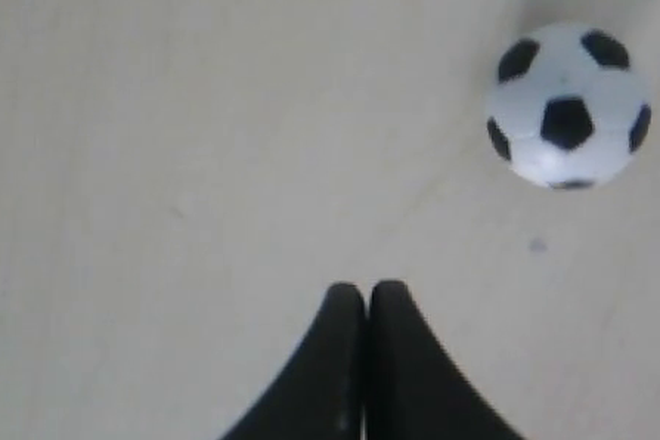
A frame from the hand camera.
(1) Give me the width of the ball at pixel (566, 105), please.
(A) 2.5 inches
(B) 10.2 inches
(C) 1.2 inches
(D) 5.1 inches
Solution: (C) 1.2 inches
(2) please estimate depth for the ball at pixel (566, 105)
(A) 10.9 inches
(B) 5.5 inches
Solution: (B) 5.5 inches
